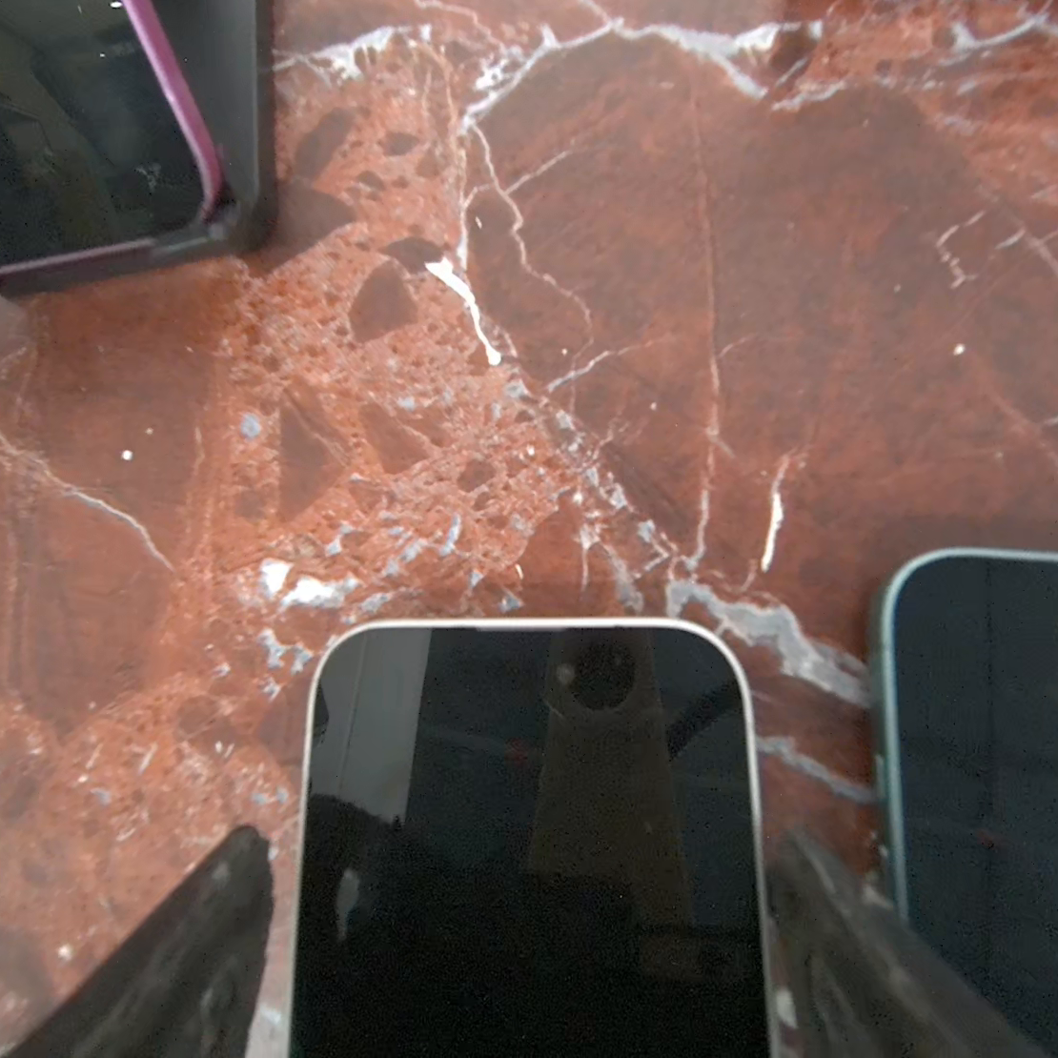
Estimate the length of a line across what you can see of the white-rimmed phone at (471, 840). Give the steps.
Actual size ≈ 7.1 cm
Edge pixels: (303, 840), (760, 840)
Size in pixels = 760 − 303 = 457 px
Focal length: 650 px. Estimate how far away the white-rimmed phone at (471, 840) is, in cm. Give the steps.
Distance from the camera = focal length × actual size / size in pixels = 650 × 7.1 / 457 = 10.1 cm
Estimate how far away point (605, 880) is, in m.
0.097
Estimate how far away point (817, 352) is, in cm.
12.4
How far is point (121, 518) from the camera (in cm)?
13.1
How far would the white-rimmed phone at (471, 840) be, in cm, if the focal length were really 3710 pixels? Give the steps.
Distance from the camera = focal length × actual size / size in pixels = 3710 × 7.1 / 457 = 57.6 cm
